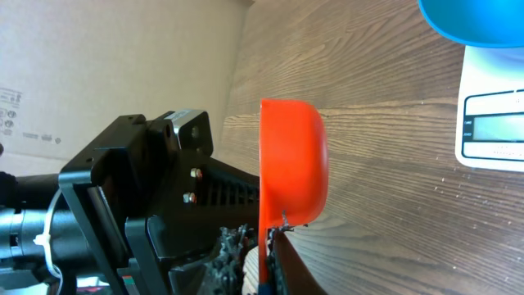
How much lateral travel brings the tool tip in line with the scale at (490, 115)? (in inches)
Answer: 7.6 in right
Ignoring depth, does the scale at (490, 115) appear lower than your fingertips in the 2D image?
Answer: No
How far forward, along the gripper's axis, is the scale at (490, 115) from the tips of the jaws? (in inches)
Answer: Approx. 5.6 in
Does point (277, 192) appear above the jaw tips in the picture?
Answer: Yes
